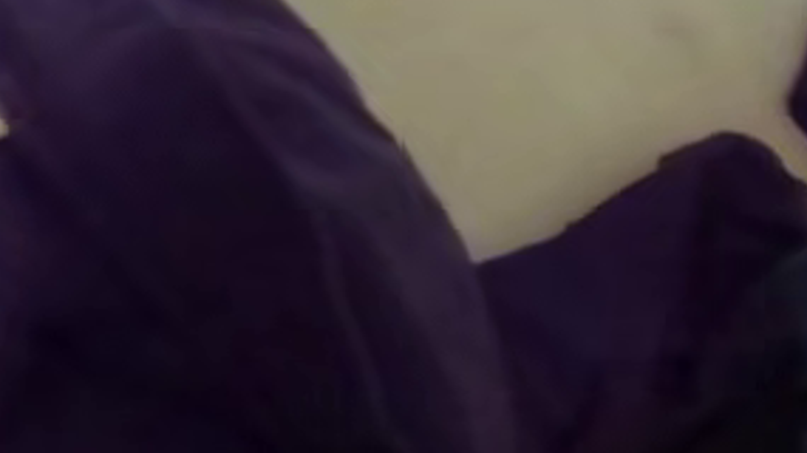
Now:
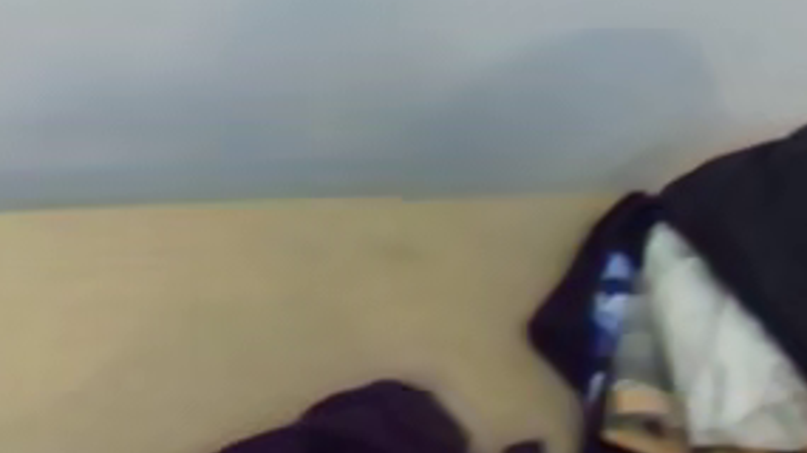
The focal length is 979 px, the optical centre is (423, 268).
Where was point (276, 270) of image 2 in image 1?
[575, 38]
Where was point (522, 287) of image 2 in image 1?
[778, 66]
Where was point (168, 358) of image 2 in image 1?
[500, 118]
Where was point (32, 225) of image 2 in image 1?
out of view
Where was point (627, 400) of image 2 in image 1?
out of view
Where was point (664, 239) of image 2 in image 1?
out of view
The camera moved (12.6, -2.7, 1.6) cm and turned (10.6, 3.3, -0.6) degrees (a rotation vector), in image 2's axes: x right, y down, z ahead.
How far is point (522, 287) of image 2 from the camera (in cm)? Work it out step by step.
Same point in image 1: (778, 66)
Lens distortion: too large to triangulate
Estimated depth ≈ 57.6 cm
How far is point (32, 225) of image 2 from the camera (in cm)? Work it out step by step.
Same point in image 1: out of view, so can't triangulate
Estimated depth ≈ 43.9 cm
